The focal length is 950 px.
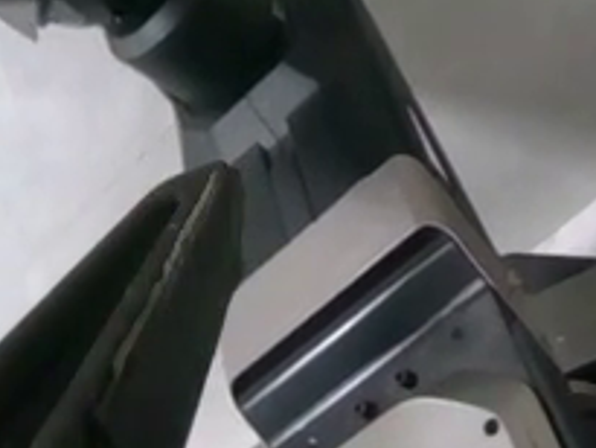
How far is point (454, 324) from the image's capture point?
33.8 cm

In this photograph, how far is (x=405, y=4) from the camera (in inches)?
29.01

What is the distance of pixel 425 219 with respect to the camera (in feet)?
1.13

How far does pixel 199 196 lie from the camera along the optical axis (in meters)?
0.14

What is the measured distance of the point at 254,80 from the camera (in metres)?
0.46

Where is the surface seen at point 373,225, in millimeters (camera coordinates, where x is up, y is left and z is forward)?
(0, -28, 358)

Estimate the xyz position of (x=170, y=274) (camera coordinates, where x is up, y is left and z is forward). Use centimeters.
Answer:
(-0.6, 1.5, 12.8)

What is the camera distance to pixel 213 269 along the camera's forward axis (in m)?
0.14

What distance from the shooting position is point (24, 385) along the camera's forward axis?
4.44 inches

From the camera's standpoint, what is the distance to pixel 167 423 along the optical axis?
124mm

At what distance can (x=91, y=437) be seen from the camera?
10.9 centimetres
